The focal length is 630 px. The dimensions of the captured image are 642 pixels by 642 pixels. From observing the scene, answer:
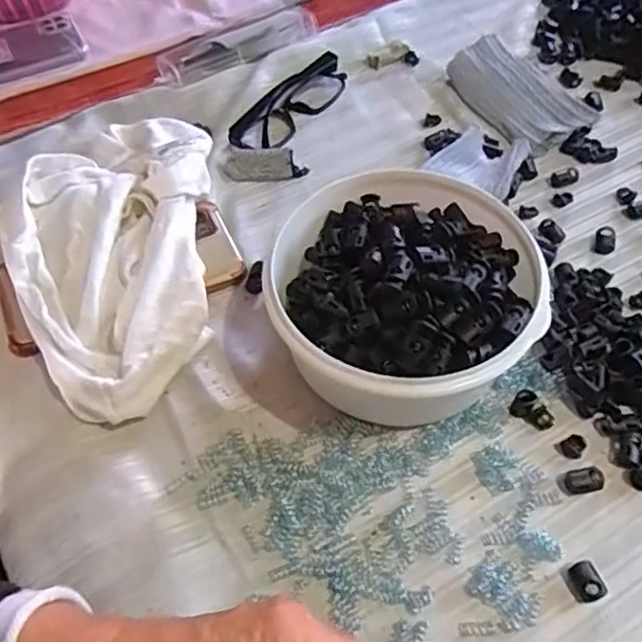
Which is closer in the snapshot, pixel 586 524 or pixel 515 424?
pixel 586 524

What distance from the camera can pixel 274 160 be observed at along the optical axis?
51.5cm

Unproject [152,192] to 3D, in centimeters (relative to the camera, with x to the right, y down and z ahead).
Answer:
(-12.1, -9.2, 45.2)

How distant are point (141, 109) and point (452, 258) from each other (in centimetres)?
36.1

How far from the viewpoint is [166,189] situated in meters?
0.449

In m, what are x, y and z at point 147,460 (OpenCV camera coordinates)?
(-0.106, 0.085, 0.383)

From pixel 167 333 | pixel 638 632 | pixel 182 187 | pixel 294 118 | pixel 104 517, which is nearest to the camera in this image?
pixel 638 632

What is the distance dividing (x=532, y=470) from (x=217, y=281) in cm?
24.7

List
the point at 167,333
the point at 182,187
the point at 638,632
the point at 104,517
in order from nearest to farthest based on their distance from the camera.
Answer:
the point at 638,632
the point at 104,517
the point at 167,333
the point at 182,187

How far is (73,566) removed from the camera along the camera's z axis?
34.3 centimetres

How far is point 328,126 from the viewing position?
556mm

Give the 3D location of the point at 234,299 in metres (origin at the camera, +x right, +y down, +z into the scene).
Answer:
(-0.062, -0.015, 0.451)

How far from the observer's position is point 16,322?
1.389 feet

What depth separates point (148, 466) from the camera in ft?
1.247

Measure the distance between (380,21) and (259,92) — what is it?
0.549 feet

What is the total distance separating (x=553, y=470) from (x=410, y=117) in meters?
0.333

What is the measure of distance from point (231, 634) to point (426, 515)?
143 millimetres

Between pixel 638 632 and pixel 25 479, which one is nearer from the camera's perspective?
pixel 638 632

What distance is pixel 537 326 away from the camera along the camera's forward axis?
1.119ft

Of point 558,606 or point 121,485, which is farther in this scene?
point 121,485

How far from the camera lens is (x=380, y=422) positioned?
0.384 meters

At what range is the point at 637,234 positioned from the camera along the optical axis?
0.472 metres

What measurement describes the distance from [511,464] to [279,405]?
146 mm
